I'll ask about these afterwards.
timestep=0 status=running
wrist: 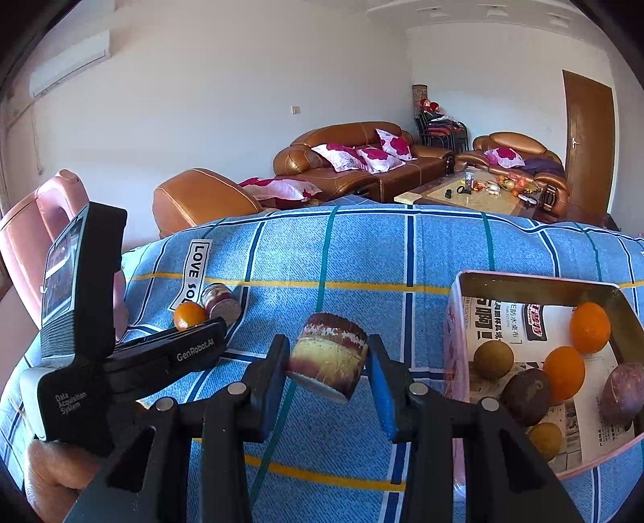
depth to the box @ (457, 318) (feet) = 0.4
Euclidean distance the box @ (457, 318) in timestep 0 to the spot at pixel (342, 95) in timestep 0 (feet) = 10.4
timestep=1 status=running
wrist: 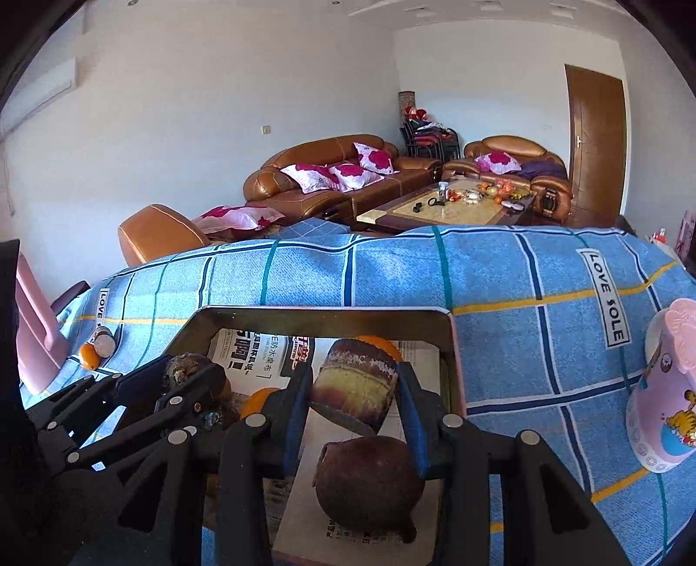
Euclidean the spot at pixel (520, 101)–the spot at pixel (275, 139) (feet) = 10.6
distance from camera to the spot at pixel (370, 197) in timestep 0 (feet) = 6.1
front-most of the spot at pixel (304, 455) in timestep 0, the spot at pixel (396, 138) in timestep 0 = spot at pixel (304, 455) in timestep 0
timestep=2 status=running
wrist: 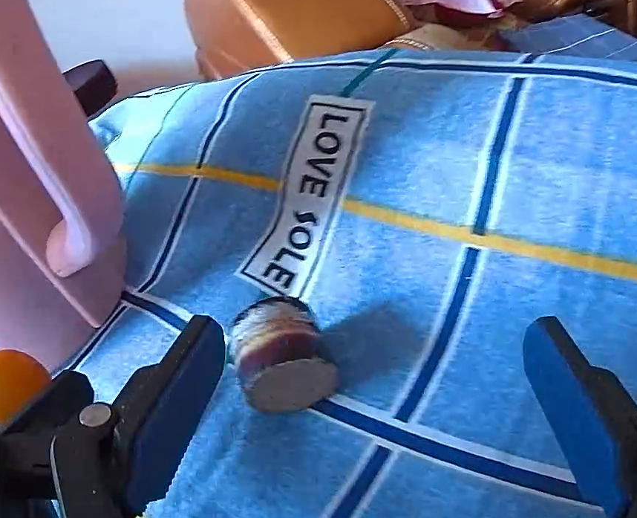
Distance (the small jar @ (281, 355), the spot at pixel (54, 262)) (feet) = 0.4
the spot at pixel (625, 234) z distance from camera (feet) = 0.4
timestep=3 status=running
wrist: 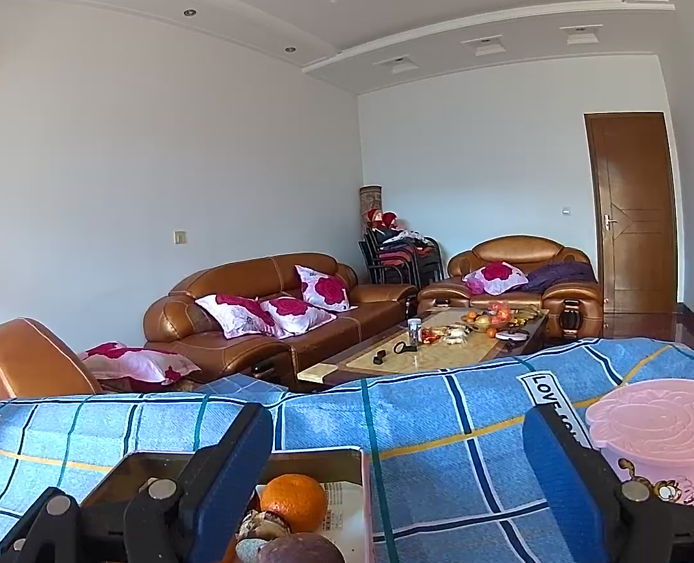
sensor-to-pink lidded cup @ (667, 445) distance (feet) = 0.5
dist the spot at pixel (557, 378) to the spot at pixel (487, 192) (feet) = 13.2
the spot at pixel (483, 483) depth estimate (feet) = 0.8
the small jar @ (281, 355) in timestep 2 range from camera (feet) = 0.5
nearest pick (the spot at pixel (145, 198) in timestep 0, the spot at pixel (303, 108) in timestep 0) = spot at pixel (145, 198) in timestep 0
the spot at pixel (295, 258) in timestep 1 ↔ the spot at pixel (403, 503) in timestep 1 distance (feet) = 0.7
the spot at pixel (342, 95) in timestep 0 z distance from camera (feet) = 7.9
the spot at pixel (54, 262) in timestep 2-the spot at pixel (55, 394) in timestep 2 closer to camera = spot at pixel (55, 394) in timestep 2
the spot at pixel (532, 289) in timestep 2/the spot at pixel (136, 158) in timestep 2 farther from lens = spot at pixel (136, 158) in timestep 2
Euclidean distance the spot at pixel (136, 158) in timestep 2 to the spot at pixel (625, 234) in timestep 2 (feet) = 1.0
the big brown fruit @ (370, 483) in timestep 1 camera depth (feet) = 0.3
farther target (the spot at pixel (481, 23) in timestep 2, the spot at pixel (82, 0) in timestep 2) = spot at pixel (82, 0) in timestep 2
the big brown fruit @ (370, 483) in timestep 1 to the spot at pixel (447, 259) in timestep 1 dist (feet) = 0.6
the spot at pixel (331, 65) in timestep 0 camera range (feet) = 7.0
